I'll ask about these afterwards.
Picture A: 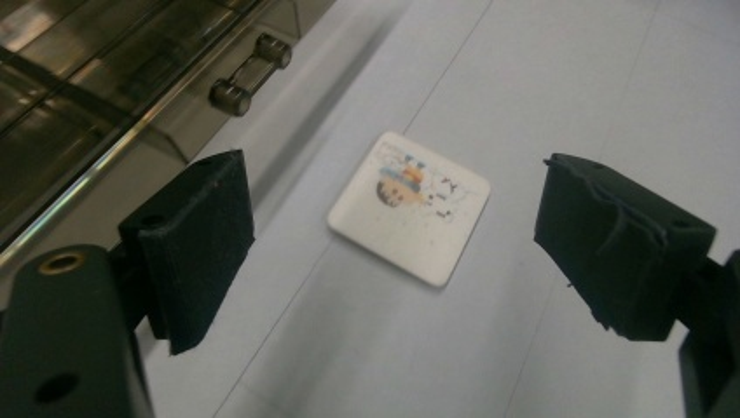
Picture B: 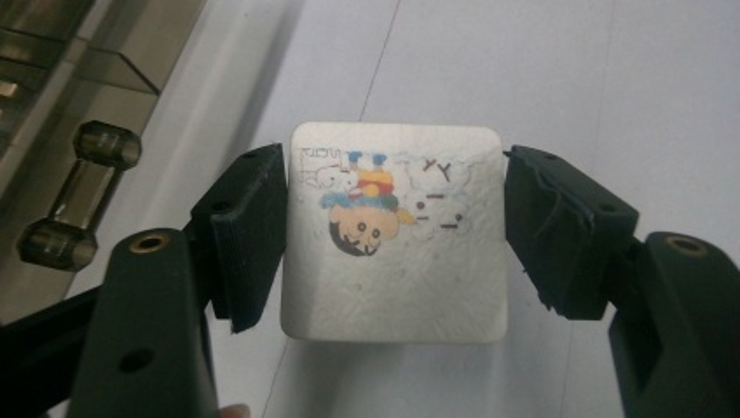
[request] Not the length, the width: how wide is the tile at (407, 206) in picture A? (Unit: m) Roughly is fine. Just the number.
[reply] 0.06
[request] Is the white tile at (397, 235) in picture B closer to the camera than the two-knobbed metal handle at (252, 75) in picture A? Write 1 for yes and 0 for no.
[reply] 1
